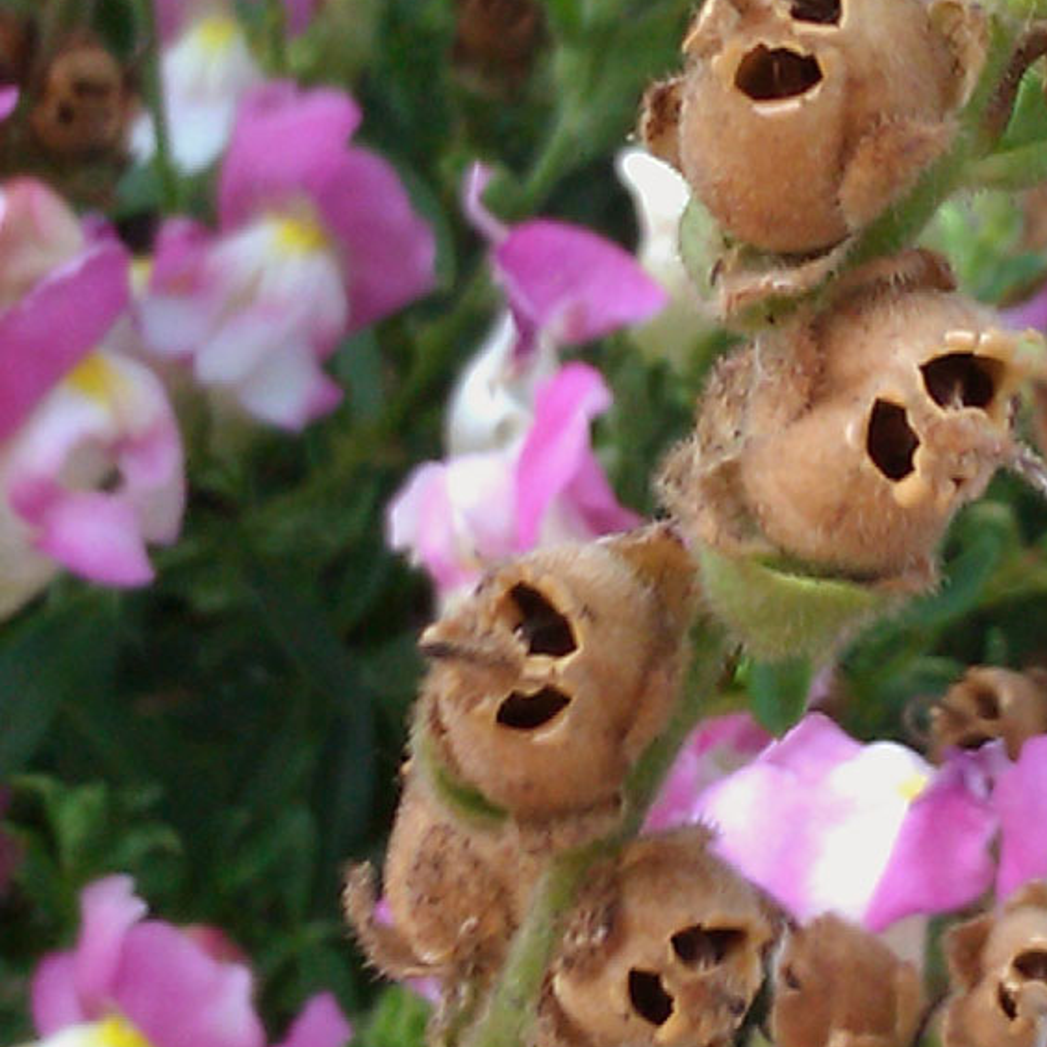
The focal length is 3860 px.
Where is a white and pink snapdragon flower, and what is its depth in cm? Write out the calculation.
Position in the image: (284, 258)
Opposite edges: (219, 399), (353, 104)
Span in pixels = sqrt((353 - 219)^2 + (399 - 104)^2) = 324 px
Physical span: about 2.1 cm
Distance from the camera = focal length * physical span / span in pixels = 3860 * 2.1 / 324 = 25.0 cm
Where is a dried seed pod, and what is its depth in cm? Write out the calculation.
Position in the image: (847, 434)
Opposite edges: (679, 517), (1012, 353)
Span in pixels = sqrt((1012 - 679)^2 + (517 - 353)^2) = 371 px
Physical span: about 1.3 cm
Distance from the camera = focal length * physical span / span in pixels = 3860 * 1.3 / 371 = 13.5 cm
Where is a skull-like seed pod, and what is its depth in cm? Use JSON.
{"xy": [808, 88], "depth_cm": 13.6}
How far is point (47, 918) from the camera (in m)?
0.239
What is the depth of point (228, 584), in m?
0.259
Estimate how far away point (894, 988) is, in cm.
16.8
